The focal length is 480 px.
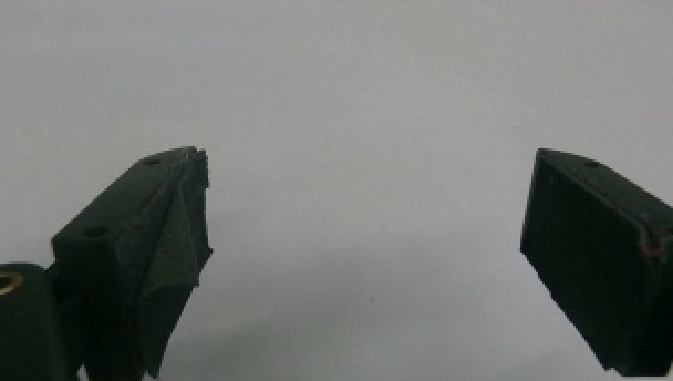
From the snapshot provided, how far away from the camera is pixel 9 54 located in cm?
15.8

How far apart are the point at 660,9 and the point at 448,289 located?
0.921 ft

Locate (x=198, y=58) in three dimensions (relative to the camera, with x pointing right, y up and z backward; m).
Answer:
(-0.050, 0.048, -0.177)

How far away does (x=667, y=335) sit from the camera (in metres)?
0.076

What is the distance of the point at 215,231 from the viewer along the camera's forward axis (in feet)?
0.437

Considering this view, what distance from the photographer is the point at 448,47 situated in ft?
0.724

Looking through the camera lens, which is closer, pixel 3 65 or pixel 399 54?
pixel 3 65

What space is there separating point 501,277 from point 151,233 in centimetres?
10.5

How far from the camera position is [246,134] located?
159 mm

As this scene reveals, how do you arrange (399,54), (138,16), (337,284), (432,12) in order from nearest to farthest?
1. (337,284)
2. (138,16)
3. (399,54)
4. (432,12)

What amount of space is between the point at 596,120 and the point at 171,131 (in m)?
0.176

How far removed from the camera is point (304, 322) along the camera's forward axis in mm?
122

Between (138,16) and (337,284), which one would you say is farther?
(138,16)

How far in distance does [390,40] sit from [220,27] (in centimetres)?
7.3

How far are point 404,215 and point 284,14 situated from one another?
10.9 cm

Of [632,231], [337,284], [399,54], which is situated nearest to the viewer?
[632,231]

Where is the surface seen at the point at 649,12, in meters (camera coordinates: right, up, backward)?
(0.196, 0.111, -0.300)

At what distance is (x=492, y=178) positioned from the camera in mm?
172

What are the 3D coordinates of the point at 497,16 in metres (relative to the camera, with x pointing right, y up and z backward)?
(0.083, 0.089, -0.249)

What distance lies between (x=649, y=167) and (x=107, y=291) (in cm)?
20.8

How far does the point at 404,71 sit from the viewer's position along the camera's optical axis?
0.201m

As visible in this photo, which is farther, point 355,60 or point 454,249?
point 355,60

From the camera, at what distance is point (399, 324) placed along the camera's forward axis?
0.418ft
